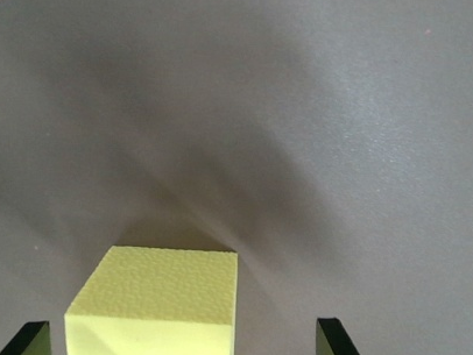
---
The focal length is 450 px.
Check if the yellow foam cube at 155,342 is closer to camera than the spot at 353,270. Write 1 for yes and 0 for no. 1
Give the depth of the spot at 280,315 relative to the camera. The spot at 280,315 sits about 21.6 cm away.
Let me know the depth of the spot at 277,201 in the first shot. Maybe 20.1 cm.
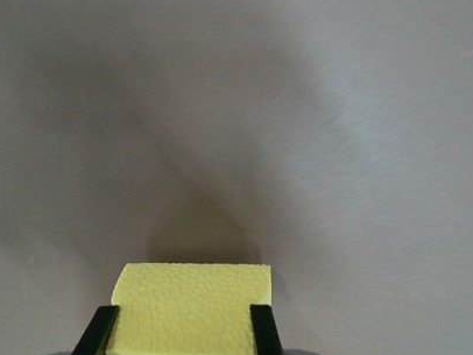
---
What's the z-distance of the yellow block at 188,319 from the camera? Around 15.3 cm.
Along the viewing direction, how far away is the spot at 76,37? Looks like 17.2 cm.
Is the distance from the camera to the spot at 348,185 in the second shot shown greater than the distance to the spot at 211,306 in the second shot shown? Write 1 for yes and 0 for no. 1
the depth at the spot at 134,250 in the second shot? The camera is 19.3 cm from the spot at 134,250 in the second shot.
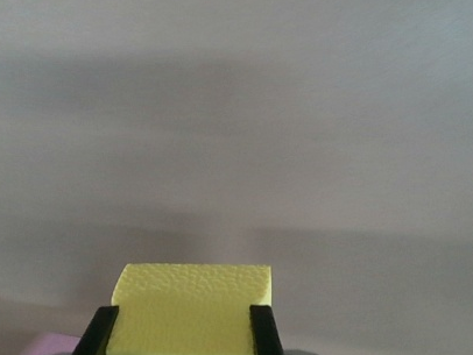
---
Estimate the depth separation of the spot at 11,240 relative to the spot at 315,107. By about 4.1 cm.
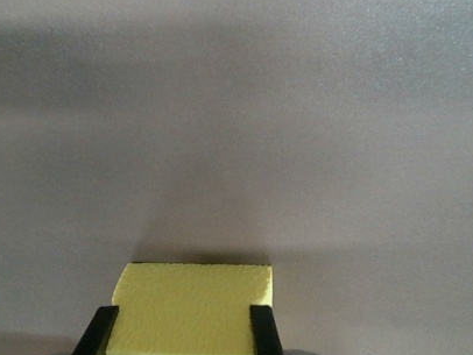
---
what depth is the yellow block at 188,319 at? Maybe 15.3 cm.
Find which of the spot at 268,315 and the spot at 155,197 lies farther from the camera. The spot at 155,197, I'd say.
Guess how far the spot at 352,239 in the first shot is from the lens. 20.4 cm or so.
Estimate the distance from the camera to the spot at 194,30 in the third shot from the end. Roughly 17.1 cm from the viewpoint.
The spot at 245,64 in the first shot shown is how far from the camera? Looks like 18.6 cm.
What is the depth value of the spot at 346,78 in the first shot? 18.6 cm, roughly.
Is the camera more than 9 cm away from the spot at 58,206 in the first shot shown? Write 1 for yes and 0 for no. 1
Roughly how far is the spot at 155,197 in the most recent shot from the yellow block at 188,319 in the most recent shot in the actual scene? That's roughly 5.0 cm.
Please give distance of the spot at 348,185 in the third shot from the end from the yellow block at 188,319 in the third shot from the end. ~8.3 cm
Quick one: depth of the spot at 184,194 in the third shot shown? That's 26.1 cm.
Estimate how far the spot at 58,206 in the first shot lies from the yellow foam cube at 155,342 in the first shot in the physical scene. Around 8.5 cm.
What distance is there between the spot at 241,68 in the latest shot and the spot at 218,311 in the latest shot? I'd say 8.6 cm.
